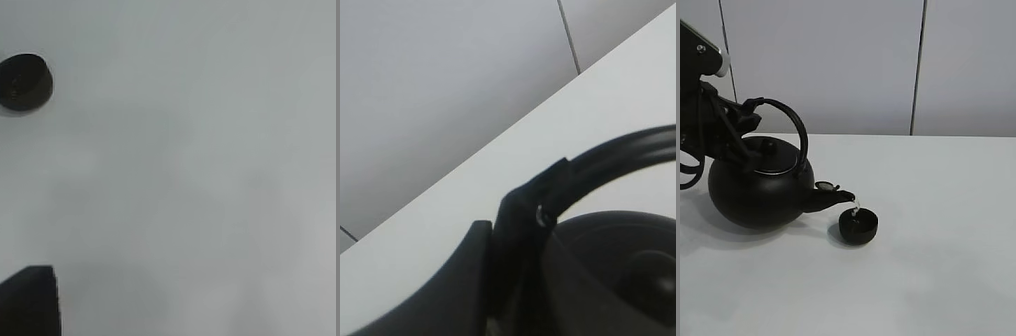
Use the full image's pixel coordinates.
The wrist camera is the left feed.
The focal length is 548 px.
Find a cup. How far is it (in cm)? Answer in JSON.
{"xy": [20, 82], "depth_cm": 42.4}
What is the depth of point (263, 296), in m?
0.343
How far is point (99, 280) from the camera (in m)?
0.356
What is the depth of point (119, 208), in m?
0.384
